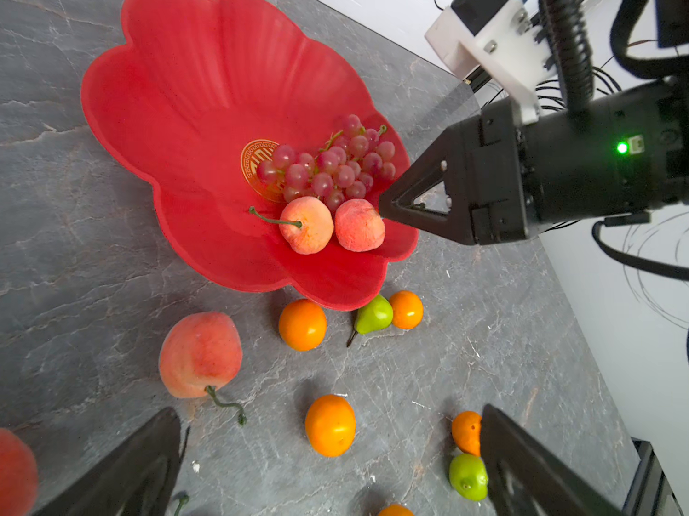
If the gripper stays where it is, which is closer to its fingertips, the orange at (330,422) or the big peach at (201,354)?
the big peach

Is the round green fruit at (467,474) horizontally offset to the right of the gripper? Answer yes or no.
yes

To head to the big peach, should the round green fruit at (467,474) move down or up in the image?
up

